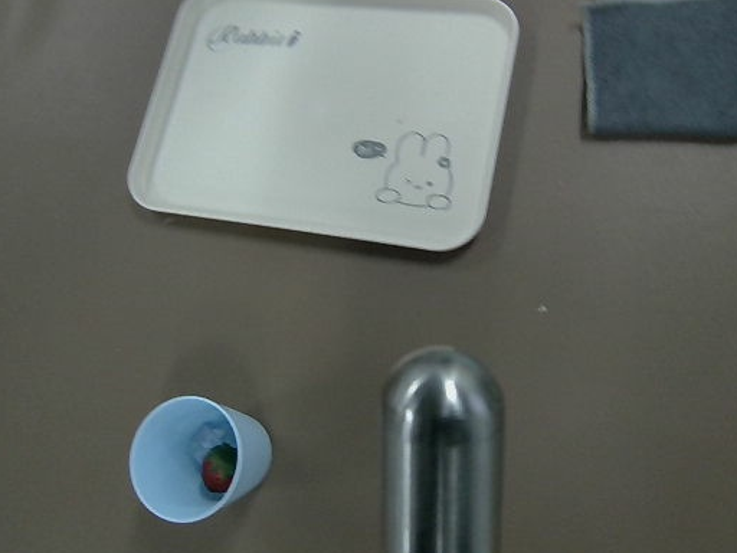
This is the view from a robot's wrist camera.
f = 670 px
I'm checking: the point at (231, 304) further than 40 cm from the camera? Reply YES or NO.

YES

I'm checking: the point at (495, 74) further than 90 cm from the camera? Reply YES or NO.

NO

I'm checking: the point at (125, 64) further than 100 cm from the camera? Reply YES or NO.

NO

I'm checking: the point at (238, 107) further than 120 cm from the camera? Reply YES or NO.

NO

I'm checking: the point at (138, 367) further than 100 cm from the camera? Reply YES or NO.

NO

